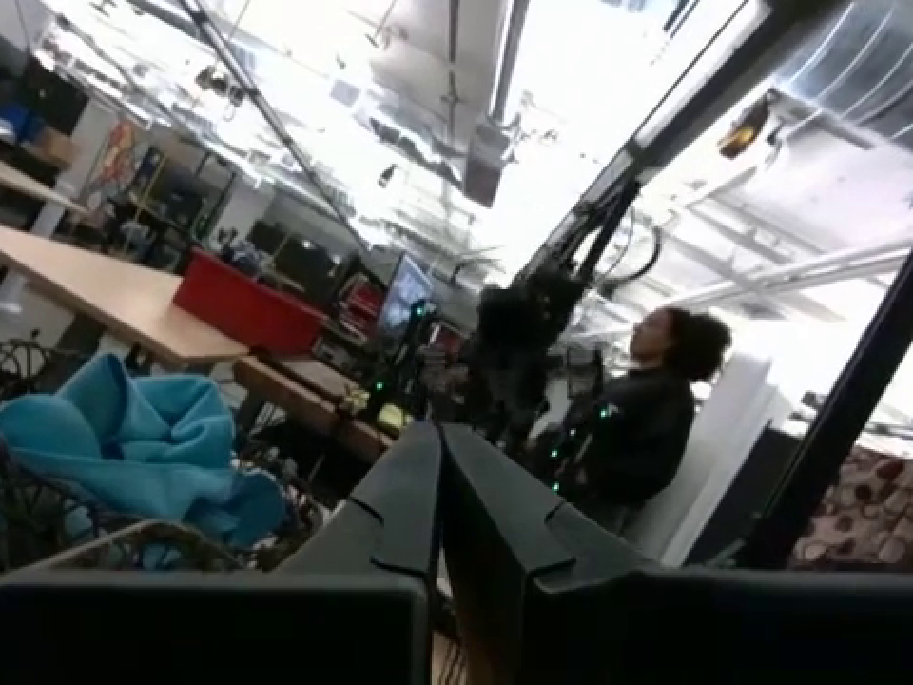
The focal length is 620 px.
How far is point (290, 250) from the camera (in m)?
5.410
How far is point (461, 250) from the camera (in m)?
5.491
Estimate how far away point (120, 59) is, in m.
5.137
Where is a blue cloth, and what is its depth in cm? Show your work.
Location: (128, 436)
Edges: (10, 400), (269, 476)
Size in pixels = √((269 − 10)² + (476 − 400)²) = 270 px
True size ≈ 18.9 cm
Distance from the camera = focal length × true size / size in pixels = 620 × 18.9 / 270 = 43.4 cm
